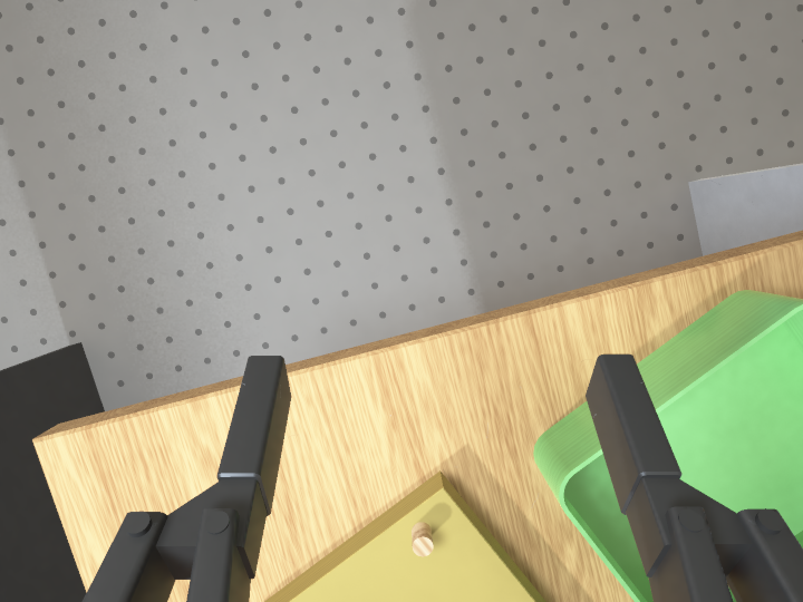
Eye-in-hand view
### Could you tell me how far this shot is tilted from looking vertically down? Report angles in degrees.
7 degrees

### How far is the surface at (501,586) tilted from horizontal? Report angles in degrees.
0 degrees

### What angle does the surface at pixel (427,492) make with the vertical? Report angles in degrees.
1 degree

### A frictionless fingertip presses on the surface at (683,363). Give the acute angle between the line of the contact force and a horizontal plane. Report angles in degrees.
0 degrees

